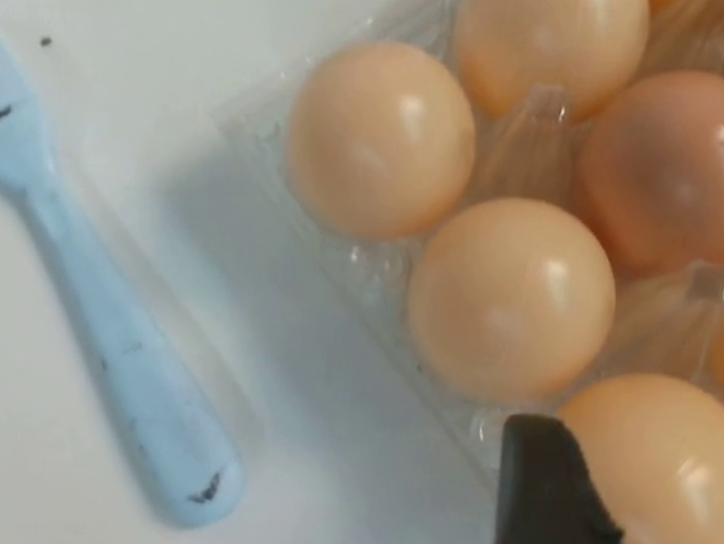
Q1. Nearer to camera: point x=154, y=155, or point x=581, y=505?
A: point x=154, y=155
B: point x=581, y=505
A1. B: point x=581, y=505

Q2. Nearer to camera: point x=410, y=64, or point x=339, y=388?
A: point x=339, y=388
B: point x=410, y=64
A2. B: point x=410, y=64

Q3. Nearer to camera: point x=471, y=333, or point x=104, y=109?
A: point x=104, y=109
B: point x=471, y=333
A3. B: point x=471, y=333

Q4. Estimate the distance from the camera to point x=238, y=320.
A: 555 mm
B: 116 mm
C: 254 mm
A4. C: 254 mm

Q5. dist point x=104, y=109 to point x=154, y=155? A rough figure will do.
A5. 22 mm

